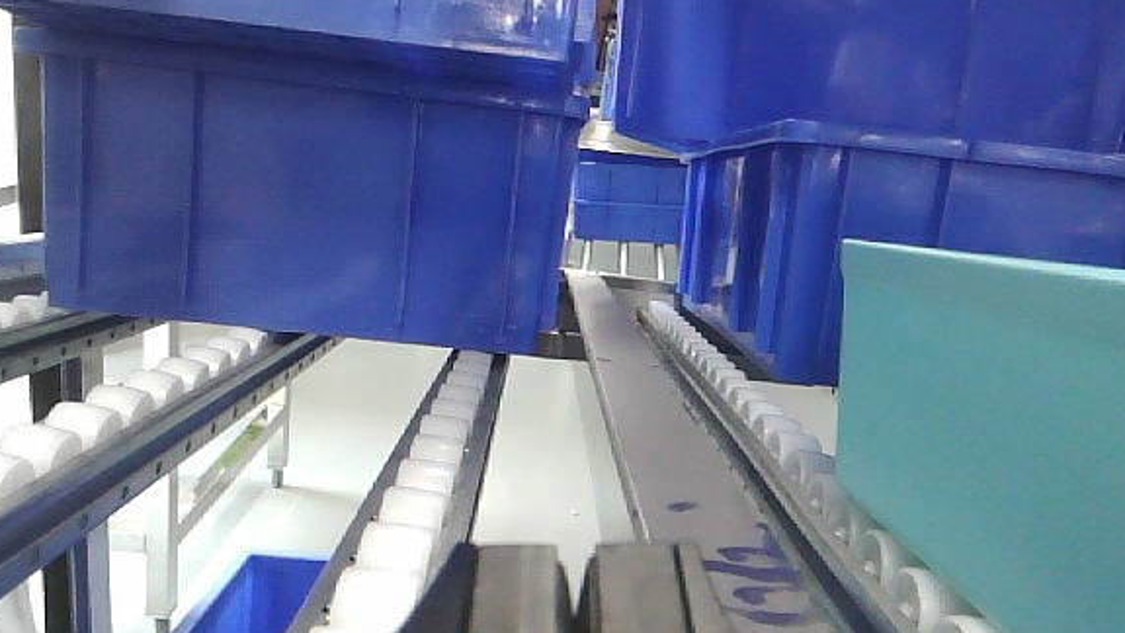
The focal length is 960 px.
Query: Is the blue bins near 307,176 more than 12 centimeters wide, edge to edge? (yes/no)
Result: Yes
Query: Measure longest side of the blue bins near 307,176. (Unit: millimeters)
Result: ~322 millimeters
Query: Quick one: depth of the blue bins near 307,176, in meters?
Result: ~0.611 meters
